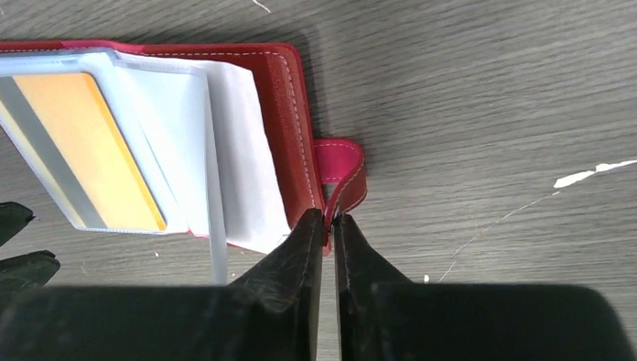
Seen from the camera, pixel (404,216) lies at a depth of 17.3 centimetres.
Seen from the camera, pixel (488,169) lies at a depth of 14.7 centimetres.
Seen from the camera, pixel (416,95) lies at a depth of 13.6 centimetres.
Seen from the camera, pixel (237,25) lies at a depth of 13.8 centimetres.
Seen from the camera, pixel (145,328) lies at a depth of 3.3 centimetres.
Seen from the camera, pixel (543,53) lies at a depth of 11.7 centimetres.
